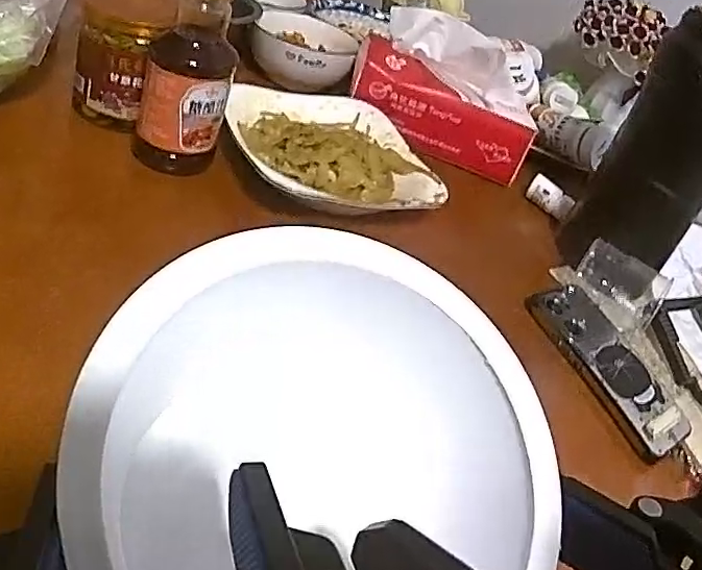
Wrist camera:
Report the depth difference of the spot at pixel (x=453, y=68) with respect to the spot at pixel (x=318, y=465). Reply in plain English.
The depth of the spot at pixel (x=453, y=68) minus the depth of the spot at pixel (x=318, y=465) comes out to 43.2 cm.
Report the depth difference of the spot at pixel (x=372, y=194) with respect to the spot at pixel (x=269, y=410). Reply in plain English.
The depth of the spot at pixel (x=372, y=194) minus the depth of the spot at pixel (x=269, y=410) comes out to 33.2 cm.
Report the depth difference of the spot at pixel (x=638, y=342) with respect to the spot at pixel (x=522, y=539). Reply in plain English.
The depth of the spot at pixel (x=638, y=342) minus the depth of the spot at pixel (x=522, y=539) comes out to 37.3 cm.
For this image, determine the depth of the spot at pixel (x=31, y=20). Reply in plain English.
The depth of the spot at pixel (x=31, y=20) is 40.8 cm.
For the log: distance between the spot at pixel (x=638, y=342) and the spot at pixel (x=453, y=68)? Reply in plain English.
From the spot at pixel (x=638, y=342) to the spot at pixel (x=453, y=68) it is 29.8 cm.
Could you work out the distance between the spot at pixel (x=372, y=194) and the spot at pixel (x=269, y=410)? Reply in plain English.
The Euclidean distance from the spot at pixel (x=372, y=194) to the spot at pixel (x=269, y=410) measures 34.9 cm.
